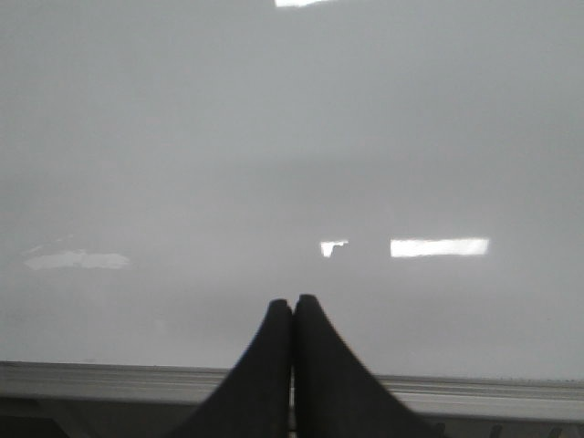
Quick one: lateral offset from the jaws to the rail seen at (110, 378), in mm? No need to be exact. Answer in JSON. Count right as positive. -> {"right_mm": -107}
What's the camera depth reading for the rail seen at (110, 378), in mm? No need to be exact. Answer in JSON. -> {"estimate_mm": 264}
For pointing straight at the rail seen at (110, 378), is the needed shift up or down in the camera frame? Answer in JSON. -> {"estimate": "down"}
